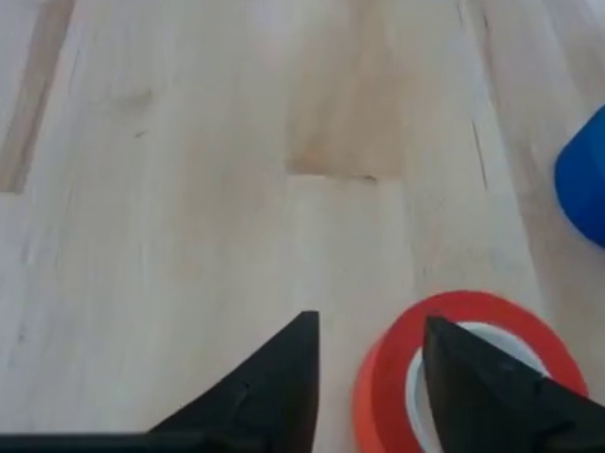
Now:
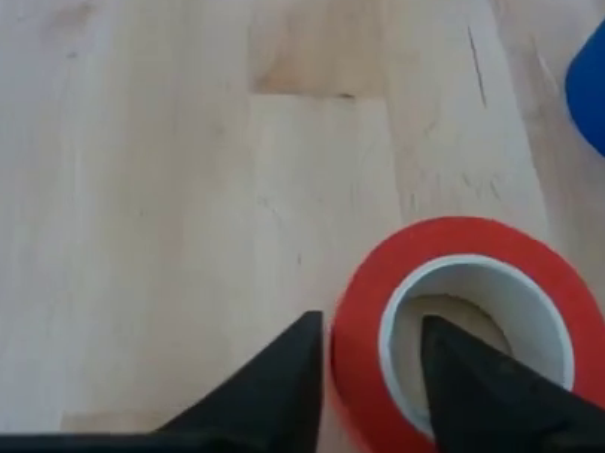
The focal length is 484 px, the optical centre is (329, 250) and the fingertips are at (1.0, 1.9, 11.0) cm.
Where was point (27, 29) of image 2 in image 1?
[101, 111]
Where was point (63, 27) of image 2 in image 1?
[131, 110]
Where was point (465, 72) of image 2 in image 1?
[470, 159]
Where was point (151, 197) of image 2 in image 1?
[204, 260]
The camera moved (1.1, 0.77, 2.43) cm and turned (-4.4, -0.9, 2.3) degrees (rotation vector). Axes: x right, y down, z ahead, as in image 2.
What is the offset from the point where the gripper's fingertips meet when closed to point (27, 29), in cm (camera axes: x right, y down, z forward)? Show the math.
Match in image 1: (101, 111)
Lens distortion: small
Without the rotation = (101, 111) rotated by (4.4, 0.9, -2.3) degrees = (99, 80)
Disparity in x = 99 - 27 = 72 px
Pixels from centre = 99 - 329 = -230 px
Depth = (focal length * move right - pixels from centre * move ahead) / disparity = (484 * 1.1 - (-230) * 2.43) / 72 = (532.4 - (-558.9)) / 72 = 1091.3 / 72 = 15.2 cm
Right of the camera = (x - centre x) * depth / focal length = (27 - 329) * 15.2 / 484 = -9.5 cm
Down from the camera = (y - centre y) * depth / focal length = (29 - 250) * 15.2 / 484 = -6.9 cm
Offset = (right, down, depth) - fingertips = (-9.5, -6.9, 15.2) - (1.0, 1.9, 11.0) = (-10.5, -8.8, 4.2) cm
Between the fingers? no
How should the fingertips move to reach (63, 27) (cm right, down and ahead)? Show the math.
Match in image 1: (131, 110)
Lens distortion: small
Without the rotation = (131, 110) rotated by (4.4, 0.9, -2.3) degrees = (129, 78)
Disparity in x = 129 - 63 = 66 px
Pixels from centre = 129 - 329 = -200 px
Depth = (focal length * move right - pixels from centre * move ahead) / disparity = (484 * 1.1 - (-200) * 2.43) / 66 = (532.4 - (-486)) / 66 = 1018.4 / 66 = 15.4 cm
Right of the camera = (x - centre x) * depth / focal length = (63 - 329) * 15.4 / 484 = -8.5 cm
Down from the camera = (y - centre y) * depth / focal length = (27 - 250) * 15.4 / 484 = -7.1 cm
Offset = (right, down, depth) - fingertips = (-8.5, -7.1, 15.4) - (1.0, 1.9, 11.0) = (-9.5, -9.0, 4.4) cm
Between the fingers? no
